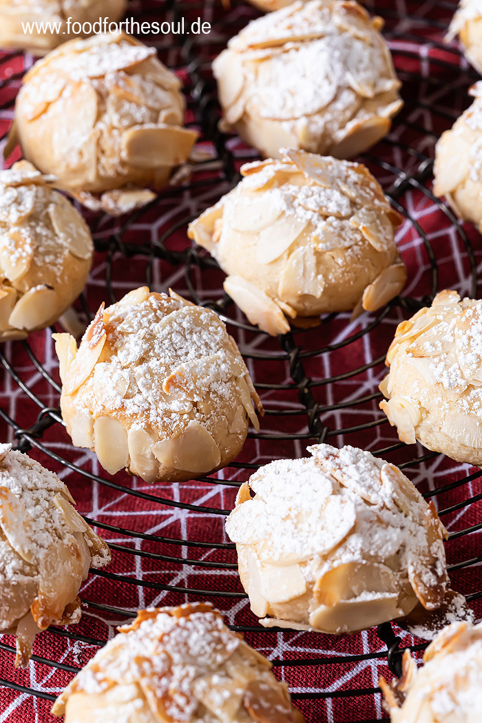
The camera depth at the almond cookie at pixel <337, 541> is 8 inches.
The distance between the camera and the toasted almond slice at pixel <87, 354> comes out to 9 inches.
